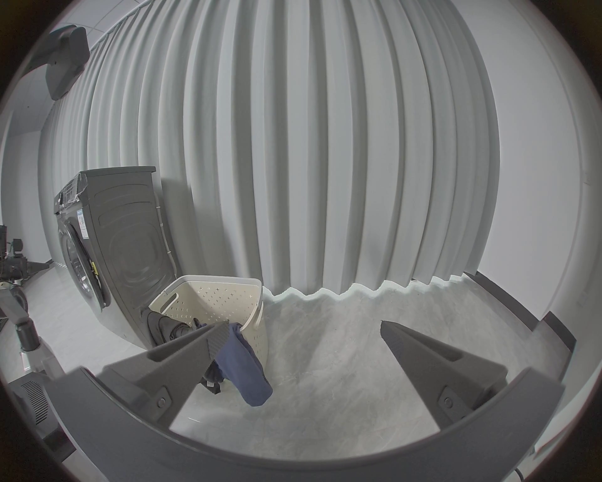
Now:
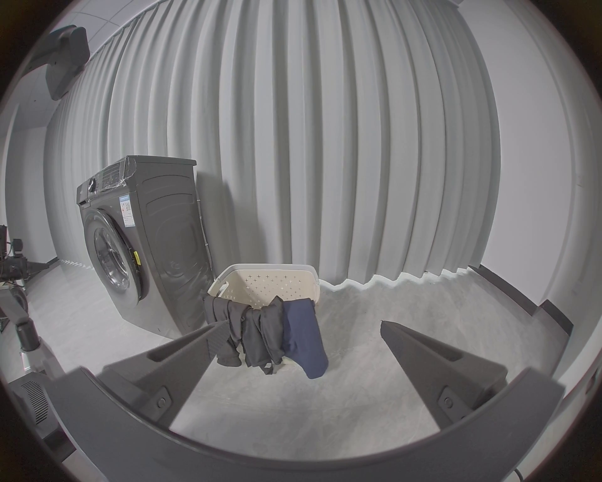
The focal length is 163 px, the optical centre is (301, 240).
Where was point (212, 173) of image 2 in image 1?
[176, 178]
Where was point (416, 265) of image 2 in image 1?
[401, 272]
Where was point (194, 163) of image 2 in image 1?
[153, 170]
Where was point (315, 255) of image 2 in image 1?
[284, 262]
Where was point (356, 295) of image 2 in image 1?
[330, 307]
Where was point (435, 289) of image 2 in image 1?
[423, 300]
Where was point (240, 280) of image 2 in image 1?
[192, 292]
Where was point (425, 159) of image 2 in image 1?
[409, 152]
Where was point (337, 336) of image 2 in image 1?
[297, 356]
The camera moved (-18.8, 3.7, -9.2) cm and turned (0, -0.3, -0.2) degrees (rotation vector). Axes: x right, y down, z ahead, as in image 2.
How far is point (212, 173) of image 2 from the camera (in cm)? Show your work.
Match in image 1: (176, 178)
Lens distortion: too large to triangulate
Estimated depth ≈ 86.0 cm
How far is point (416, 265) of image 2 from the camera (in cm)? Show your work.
Match in image 1: (401, 272)
Lens distortion: too large to triangulate
Estimated depth ≈ 105.2 cm
